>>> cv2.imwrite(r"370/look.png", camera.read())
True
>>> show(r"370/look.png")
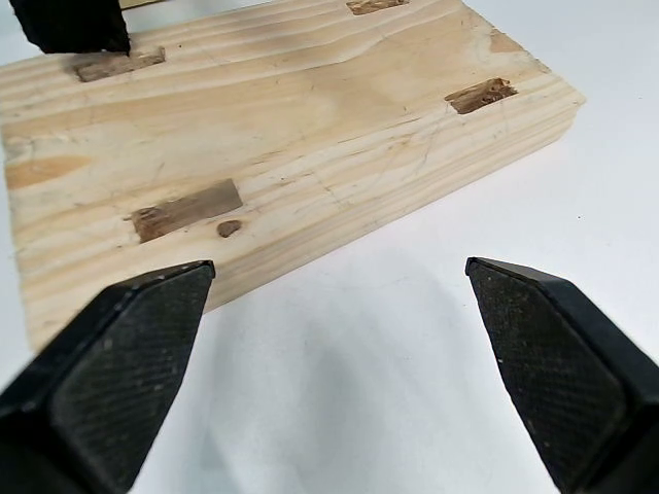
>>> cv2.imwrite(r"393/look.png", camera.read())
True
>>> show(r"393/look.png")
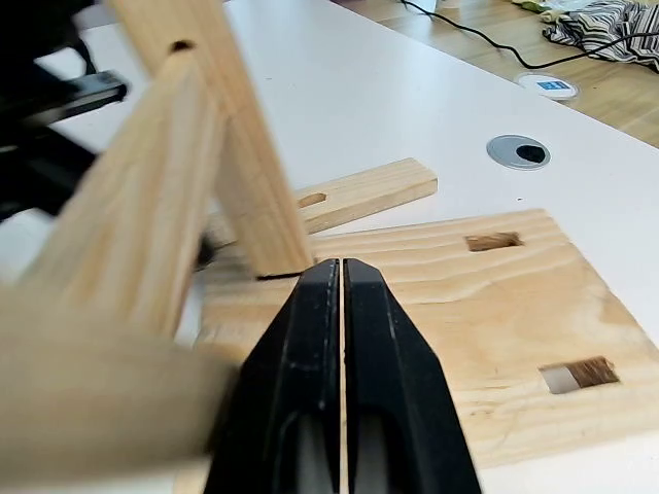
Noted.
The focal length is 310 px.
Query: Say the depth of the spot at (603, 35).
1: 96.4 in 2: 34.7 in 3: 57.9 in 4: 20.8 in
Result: 4: 20.8 in
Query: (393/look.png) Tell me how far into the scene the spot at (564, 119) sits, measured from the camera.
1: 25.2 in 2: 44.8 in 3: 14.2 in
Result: 3: 14.2 in
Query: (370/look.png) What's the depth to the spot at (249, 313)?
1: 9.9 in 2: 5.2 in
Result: 2: 5.2 in
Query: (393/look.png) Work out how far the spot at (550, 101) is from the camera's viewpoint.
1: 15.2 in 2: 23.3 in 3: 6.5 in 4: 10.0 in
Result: 1: 15.2 in
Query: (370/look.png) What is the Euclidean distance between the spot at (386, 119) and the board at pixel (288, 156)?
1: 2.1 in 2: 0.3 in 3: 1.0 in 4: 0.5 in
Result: 1: 2.1 in
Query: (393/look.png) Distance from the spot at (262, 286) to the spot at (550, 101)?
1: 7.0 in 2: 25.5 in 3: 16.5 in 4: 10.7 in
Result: 3: 16.5 in
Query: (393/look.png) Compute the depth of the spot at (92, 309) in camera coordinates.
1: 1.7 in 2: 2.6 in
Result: 2: 2.6 in
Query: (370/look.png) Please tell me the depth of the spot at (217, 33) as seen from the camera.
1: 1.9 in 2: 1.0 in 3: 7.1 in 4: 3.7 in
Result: 3: 7.1 in
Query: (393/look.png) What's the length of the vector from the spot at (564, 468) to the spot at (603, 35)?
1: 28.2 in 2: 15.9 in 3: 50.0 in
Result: 1: 28.2 in
